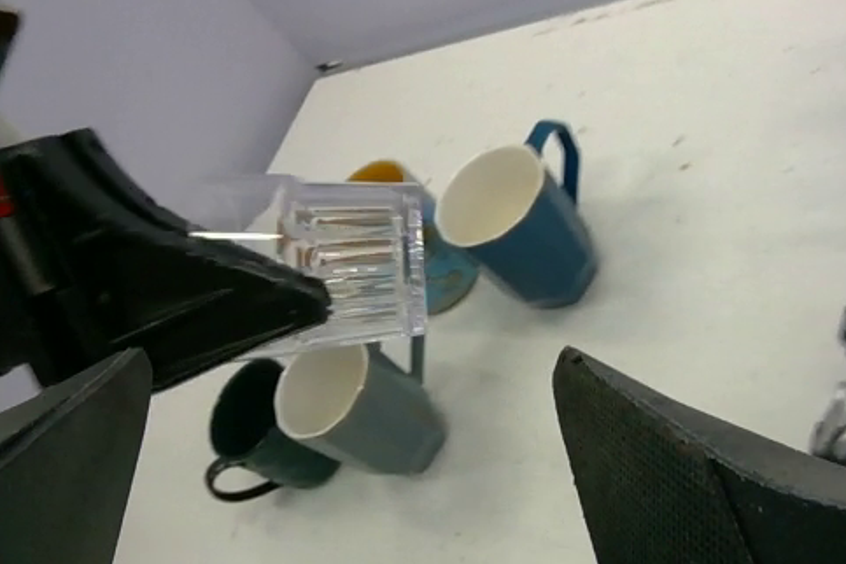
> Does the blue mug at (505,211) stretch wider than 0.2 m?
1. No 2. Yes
1.
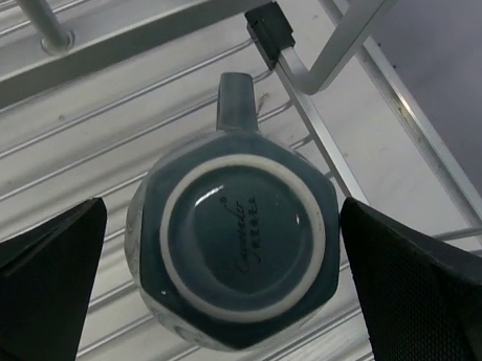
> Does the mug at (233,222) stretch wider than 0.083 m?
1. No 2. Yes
1.
